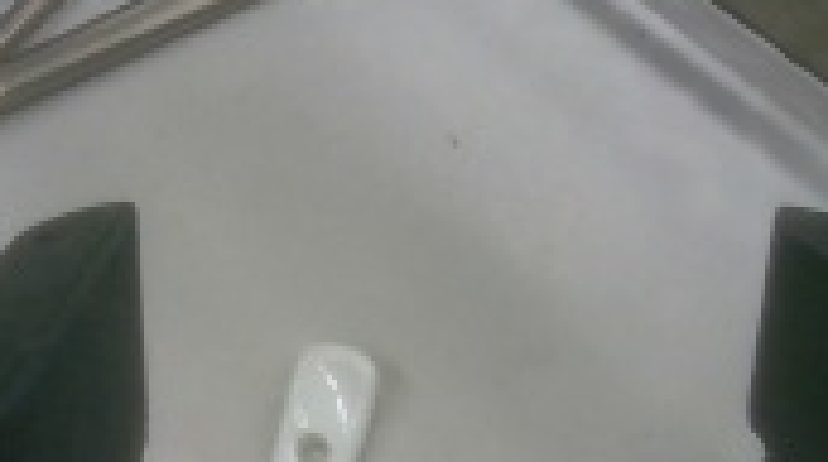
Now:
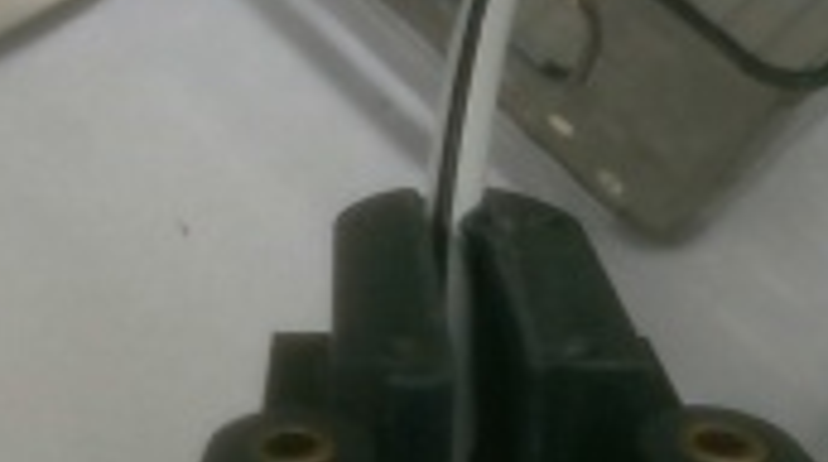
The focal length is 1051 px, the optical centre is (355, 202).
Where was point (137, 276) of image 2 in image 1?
[411, 182]
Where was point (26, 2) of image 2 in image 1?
out of view
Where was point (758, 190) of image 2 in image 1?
out of view
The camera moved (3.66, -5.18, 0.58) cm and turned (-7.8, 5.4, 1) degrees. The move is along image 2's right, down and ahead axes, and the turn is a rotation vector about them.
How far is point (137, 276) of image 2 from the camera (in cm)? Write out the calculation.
In image 1: (411, 182)
Lens distortion: small
Without the rotation = (411, 182) rotated by (7.8, -5.4, -1) degrees = (310, 37)
Disparity in y = 37 - 276 = -239 px
Pixels from centre = 37 - 202 = -165 px
Depth = (focal length × move down - pixels from centre × move ahead) / disparity = (1051 × (-5.18) - (-165) × 0.58) / (-239) = (-5444.18 - (-95.7)) / (-239) = -5348.48 / (-239) = 22.4 cm
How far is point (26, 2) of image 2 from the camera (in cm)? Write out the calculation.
In image 1: out of view, so can't triangulate
Depth by eye ≈ 24.5 cm
